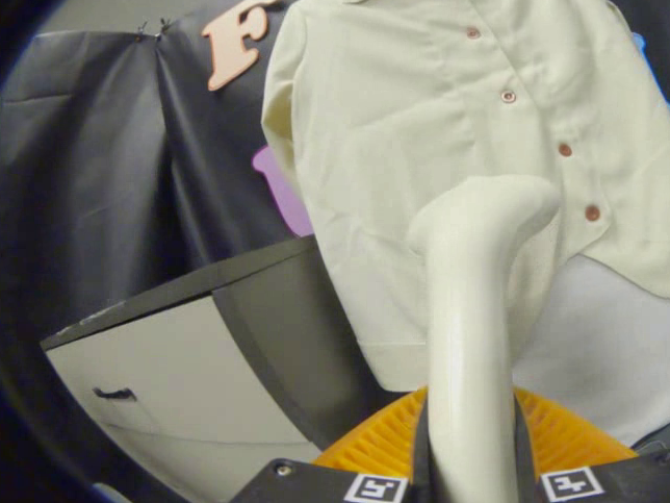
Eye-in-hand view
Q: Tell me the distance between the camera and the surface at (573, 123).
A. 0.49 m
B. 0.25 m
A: B. 0.25 m
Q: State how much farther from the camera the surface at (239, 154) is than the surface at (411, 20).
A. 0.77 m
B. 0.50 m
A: B. 0.50 m
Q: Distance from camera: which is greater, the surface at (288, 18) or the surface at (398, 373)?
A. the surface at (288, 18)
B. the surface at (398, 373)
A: A. the surface at (288, 18)
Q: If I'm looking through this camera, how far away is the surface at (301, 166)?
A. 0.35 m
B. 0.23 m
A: A. 0.35 m
